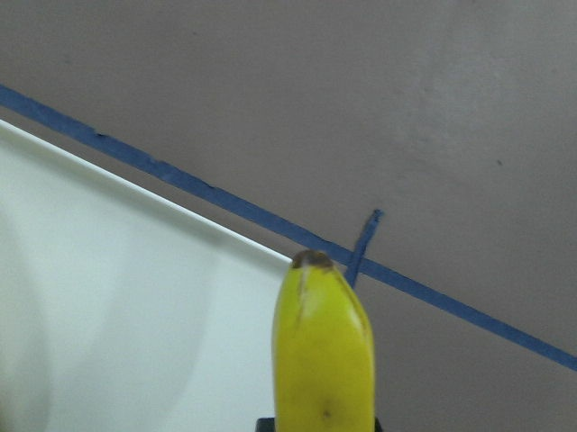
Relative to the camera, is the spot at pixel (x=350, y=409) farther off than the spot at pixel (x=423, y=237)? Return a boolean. false
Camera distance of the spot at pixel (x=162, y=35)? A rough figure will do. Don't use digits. twenty-four centimetres
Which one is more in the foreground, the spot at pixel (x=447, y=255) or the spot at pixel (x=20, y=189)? the spot at pixel (x=20, y=189)
